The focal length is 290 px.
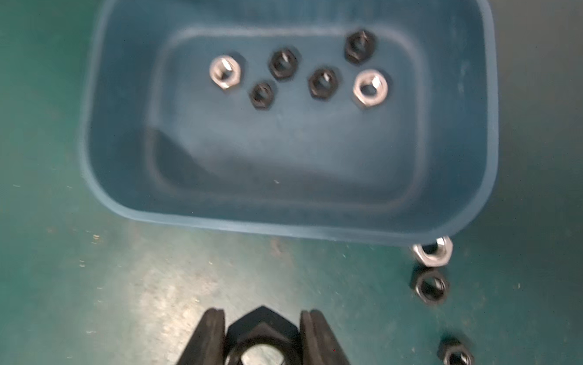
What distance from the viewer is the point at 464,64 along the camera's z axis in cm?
19.7

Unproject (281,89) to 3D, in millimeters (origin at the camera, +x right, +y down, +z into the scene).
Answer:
(-8, -69, 230)

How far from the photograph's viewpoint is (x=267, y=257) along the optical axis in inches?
9.22

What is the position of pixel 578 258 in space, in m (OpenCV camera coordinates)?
(0.200, 0.049, 0.240)

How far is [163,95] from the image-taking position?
222mm

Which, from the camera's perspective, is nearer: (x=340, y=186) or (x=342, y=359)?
(x=342, y=359)

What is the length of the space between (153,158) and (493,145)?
0.727ft

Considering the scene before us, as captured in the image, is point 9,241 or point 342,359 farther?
point 9,241

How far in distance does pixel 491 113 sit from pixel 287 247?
0.497 feet

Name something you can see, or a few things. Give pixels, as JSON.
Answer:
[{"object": "blue-grey storage box", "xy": [285, 217]}]

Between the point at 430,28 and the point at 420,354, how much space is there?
0.704 ft

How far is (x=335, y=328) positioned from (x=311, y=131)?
0.456 feet

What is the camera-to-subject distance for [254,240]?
23.3 centimetres

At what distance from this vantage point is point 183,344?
0.233 meters

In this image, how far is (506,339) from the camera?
23.5 cm

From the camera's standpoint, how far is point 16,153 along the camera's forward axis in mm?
234

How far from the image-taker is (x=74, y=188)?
9.20 inches

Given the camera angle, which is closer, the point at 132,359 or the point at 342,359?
the point at 342,359
